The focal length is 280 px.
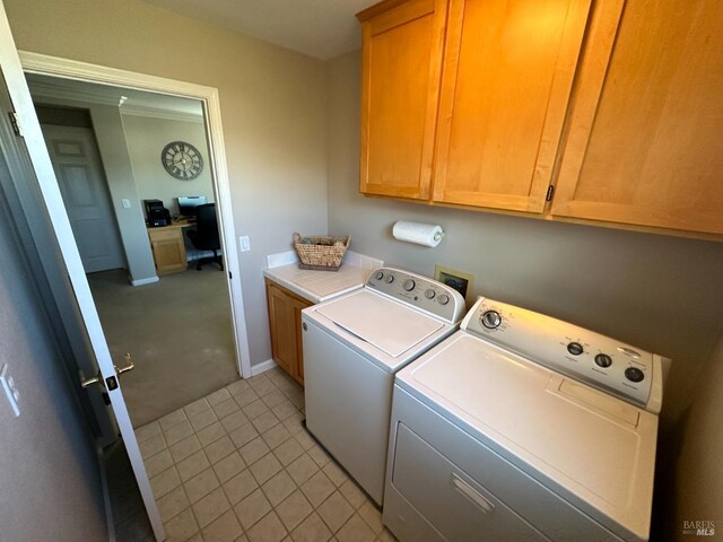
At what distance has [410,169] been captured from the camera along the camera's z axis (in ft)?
4.51

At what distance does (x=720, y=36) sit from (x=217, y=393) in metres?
2.83

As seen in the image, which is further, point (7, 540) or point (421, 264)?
point (421, 264)

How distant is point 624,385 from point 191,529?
1.89 meters

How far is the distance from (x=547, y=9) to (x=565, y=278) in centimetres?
97

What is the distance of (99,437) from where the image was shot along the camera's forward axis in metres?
1.67

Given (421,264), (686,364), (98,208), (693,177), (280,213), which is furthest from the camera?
(98,208)

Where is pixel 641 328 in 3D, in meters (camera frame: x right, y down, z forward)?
(1.06, 0.22, 1.08)

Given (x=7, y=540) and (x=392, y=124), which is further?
(x=392, y=124)

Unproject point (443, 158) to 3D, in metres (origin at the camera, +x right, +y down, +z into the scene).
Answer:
(0.35, -0.49, 1.23)

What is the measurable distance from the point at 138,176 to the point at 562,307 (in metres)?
5.68

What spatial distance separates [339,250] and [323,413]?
1065mm

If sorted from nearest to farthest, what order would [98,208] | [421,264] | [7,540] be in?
[7,540]
[421,264]
[98,208]

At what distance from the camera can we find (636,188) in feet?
2.73

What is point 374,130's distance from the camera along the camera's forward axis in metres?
1.48

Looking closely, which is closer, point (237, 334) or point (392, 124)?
point (392, 124)

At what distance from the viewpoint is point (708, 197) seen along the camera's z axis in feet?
2.41

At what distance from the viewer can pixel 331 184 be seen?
7.55ft

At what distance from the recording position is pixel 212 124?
1.69 metres

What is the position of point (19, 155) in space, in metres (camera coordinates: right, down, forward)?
(-1.43, -0.48, 1.19)

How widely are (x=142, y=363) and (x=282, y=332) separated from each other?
1.35 m

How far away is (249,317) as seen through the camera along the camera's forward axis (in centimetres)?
216

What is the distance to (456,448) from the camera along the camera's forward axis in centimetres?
91
